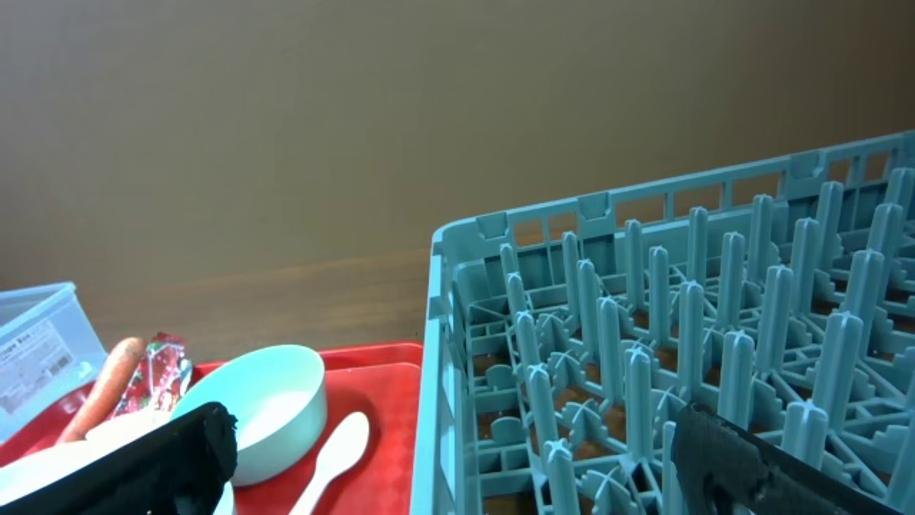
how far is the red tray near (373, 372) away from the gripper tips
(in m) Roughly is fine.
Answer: approx. 0.34 meters
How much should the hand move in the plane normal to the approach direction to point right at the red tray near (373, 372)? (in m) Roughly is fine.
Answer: left 0.07 meters / down 0.20 meters
